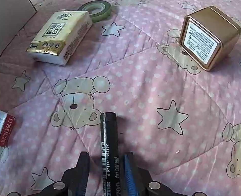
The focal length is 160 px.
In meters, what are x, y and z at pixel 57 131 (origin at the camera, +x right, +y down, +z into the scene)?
(-0.058, 0.030, 0.133)

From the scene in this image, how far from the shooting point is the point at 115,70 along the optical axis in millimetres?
154

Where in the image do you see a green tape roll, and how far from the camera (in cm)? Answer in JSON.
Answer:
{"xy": [96, 10], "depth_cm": 19.9}

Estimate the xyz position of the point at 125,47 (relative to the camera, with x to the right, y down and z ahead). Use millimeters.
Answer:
(6, -56, 165)

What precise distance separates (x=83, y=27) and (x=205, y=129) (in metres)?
0.169

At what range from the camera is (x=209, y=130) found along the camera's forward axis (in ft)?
0.395

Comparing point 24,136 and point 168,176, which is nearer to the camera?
point 168,176

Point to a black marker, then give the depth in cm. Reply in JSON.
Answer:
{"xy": [111, 171], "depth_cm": 10.6}

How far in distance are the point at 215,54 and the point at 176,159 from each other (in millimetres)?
101

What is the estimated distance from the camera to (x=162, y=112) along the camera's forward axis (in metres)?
0.131

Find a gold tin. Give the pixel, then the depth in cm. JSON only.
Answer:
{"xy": [208, 36], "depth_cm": 11.6}

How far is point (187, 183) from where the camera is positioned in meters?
0.104

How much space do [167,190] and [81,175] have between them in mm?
52

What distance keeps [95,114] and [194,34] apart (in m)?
0.124

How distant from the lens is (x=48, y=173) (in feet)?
0.384

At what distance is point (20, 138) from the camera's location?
0.133 meters

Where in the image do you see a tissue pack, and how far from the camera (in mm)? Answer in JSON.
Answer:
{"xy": [60, 37], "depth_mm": 149}

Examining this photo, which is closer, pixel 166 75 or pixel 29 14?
pixel 166 75

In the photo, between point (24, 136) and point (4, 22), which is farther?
point (4, 22)

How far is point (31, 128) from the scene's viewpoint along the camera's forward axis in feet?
0.447

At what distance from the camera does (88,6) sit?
0.652ft
